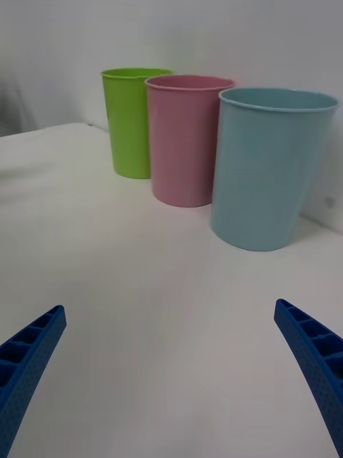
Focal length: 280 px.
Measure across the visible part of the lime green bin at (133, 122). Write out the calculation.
Real size ≈ 26.5 cm
Opposite edges: (137, 68), (137, 179)
Apparent size = 179 − 68 = 111 px
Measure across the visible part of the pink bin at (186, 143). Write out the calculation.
Real size ≈ 26.3 cm
Opposite edges: (190, 75), (190, 207)
Apparent size = 207 − 75 = 132 px
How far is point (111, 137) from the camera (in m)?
0.652
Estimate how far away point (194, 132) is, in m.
0.479
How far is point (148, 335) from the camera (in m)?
0.332
